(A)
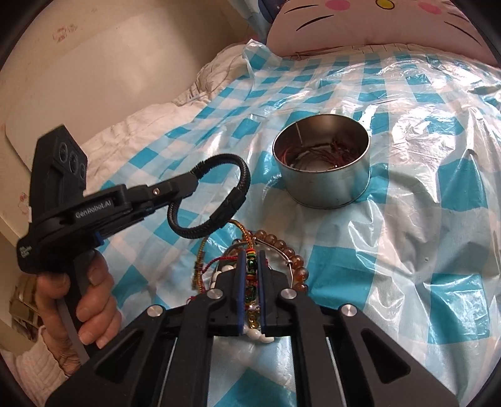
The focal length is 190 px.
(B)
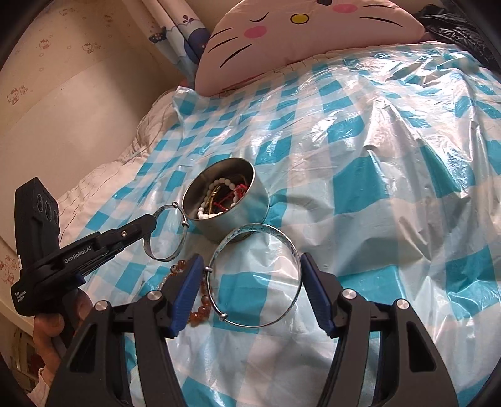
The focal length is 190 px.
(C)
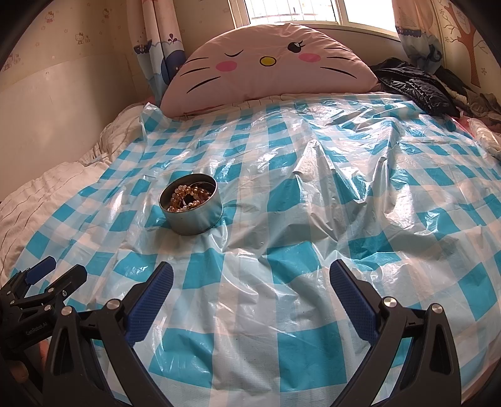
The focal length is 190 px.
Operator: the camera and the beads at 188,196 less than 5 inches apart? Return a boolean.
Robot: false
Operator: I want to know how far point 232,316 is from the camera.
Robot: 6.3 inches
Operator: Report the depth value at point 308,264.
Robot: 7.4 inches
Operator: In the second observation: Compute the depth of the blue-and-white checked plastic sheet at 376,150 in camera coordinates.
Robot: 6.2 inches
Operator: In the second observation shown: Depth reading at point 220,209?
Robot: 9.7 inches
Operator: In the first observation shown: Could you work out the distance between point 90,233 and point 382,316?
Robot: 7.8 inches
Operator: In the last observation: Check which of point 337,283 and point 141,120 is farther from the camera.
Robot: point 141,120
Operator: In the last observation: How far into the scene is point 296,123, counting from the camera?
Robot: 20.2 inches
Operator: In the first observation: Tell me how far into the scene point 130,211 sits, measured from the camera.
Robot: 4.7 inches
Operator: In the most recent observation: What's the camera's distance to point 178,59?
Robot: 30.4 inches
